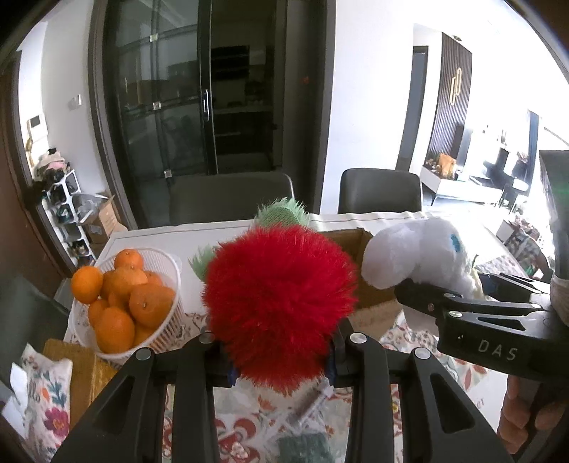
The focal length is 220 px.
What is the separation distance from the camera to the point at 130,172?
4.176 feet

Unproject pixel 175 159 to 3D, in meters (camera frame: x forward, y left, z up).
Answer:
(1.296, 0.727, 0.564)

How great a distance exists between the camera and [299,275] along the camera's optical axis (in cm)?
8.2

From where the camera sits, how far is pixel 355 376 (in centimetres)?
6.6

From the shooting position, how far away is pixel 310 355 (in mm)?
76

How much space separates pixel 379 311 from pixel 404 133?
334.1cm

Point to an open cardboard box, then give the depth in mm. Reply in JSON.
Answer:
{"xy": [352, 239], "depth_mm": 348}

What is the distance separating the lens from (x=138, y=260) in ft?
1.244

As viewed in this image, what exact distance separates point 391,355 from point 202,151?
1.498 m

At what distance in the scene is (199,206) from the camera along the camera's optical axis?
58.6 centimetres

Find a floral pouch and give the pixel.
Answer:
(46,399)

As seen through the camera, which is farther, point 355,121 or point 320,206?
point 320,206

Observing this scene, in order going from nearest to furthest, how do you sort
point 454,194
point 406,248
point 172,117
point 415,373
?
1. point 415,373
2. point 406,248
3. point 172,117
4. point 454,194

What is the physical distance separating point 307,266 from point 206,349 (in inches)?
2.03

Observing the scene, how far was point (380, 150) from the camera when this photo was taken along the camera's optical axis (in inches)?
53.35

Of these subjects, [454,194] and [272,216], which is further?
[454,194]

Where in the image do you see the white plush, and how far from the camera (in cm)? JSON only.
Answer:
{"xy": [416, 256], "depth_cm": 10.6}

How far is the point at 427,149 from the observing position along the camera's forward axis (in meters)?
2.145

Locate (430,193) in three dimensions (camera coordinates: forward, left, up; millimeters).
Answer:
(2235, -1859, 609)

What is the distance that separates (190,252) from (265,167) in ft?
7.635
